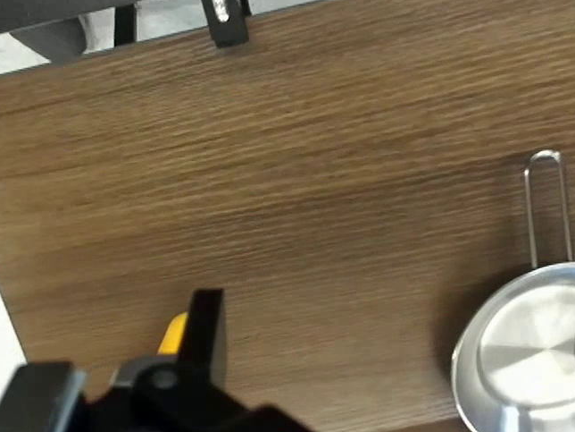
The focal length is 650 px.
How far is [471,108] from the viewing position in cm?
36.7

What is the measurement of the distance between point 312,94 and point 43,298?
206 mm

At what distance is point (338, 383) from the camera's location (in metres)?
0.42

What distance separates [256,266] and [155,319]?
7.3 centimetres

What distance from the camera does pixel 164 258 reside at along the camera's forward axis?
0.40 metres

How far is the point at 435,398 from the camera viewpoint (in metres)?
0.43

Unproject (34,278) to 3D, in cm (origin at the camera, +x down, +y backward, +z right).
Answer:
(3.8, -40.0, -15.4)

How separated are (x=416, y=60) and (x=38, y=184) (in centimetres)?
22.5

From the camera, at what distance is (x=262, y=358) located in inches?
16.45

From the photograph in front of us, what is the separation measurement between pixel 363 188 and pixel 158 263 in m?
0.13

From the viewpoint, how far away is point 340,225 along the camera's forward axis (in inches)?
15.33

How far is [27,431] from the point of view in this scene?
0.305 ft

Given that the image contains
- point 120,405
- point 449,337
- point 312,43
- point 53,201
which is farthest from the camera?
point 449,337

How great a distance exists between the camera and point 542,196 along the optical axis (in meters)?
0.39

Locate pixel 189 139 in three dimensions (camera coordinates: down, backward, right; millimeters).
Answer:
(-43, -373, -55)

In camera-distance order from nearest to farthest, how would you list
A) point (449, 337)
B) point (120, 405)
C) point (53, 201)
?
point (120, 405) → point (53, 201) → point (449, 337)

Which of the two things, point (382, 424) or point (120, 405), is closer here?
point (120, 405)

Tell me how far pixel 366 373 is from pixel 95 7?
27.1 cm

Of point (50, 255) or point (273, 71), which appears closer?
point (273, 71)

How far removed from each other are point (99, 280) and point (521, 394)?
279 mm

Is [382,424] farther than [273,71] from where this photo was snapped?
Yes

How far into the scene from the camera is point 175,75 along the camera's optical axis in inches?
14.26

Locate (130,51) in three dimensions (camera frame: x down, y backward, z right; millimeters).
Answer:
(-89, -359, -85)
